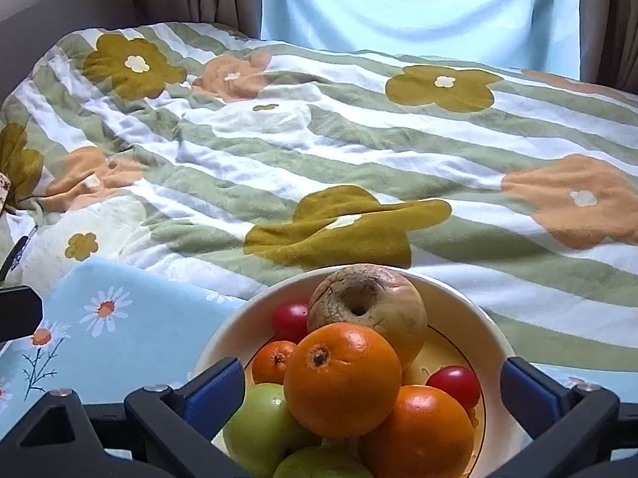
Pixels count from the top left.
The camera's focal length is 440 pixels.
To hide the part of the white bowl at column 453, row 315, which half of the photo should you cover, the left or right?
Right

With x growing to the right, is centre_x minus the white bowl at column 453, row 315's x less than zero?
Yes

